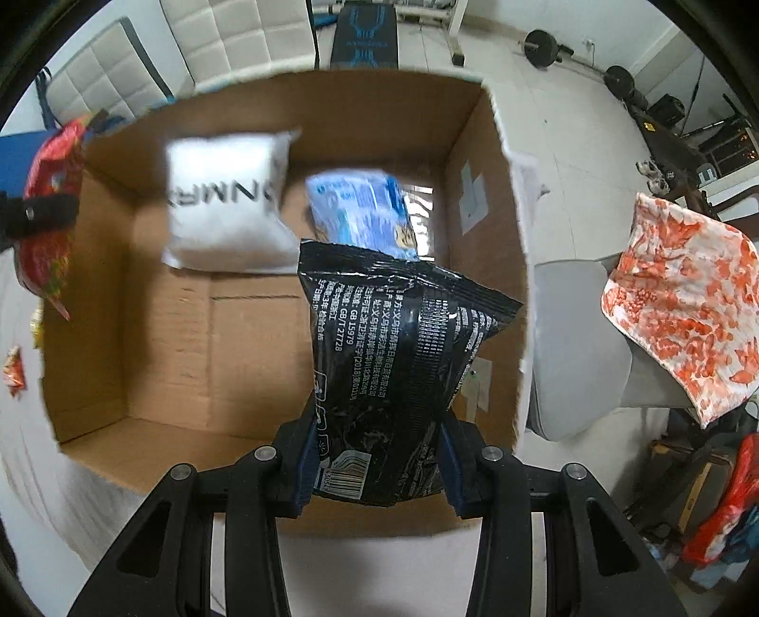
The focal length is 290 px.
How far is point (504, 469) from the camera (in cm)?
6.8
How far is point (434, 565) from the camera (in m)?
0.221
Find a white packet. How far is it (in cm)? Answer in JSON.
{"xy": [228, 209], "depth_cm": 16.6}
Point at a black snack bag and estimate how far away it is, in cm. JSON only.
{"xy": [394, 370], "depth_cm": 8.7}
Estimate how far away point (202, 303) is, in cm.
22.3
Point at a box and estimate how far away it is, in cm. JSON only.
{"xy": [494, 247], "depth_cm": 14.9}
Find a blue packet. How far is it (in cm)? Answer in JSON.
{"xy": [361, 214], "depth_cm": 18.3}
